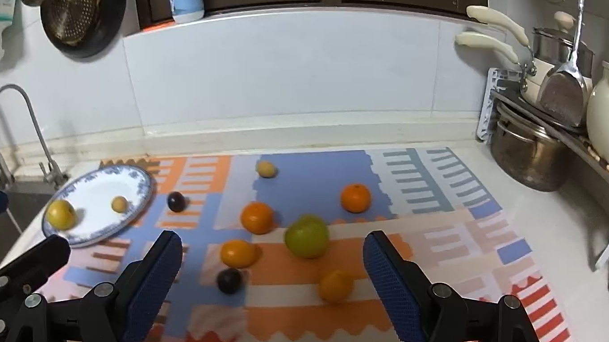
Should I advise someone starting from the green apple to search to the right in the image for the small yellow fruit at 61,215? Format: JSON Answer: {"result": "no"}
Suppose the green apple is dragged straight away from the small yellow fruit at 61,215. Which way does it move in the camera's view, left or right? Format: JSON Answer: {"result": "right"}
